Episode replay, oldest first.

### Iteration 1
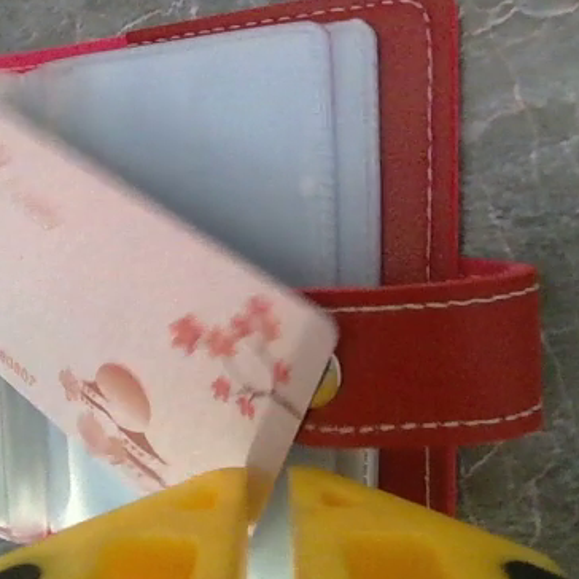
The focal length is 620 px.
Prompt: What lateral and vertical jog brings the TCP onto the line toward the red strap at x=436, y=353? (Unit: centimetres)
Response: right: 2.2 / up: 2.6


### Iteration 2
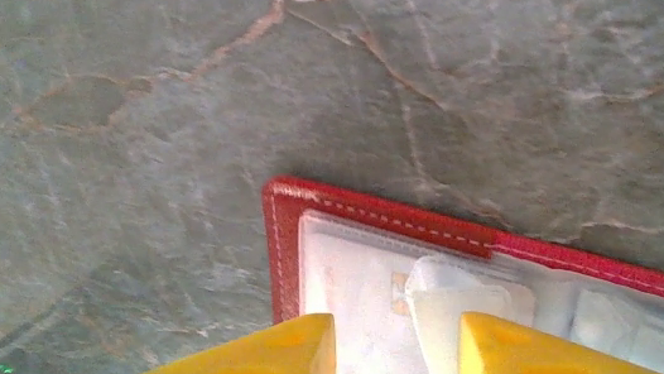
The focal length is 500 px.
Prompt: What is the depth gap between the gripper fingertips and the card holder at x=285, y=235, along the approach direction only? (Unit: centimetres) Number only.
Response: 4.0


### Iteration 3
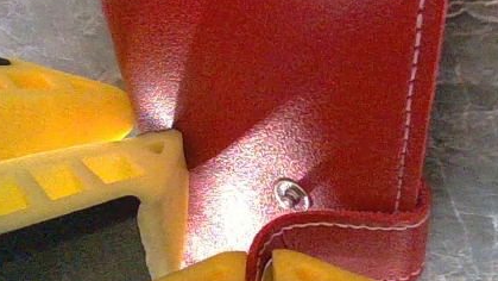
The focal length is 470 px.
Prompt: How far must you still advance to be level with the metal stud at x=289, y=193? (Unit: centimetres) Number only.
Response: 1.7

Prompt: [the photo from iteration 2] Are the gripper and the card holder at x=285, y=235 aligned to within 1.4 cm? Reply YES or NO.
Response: NO

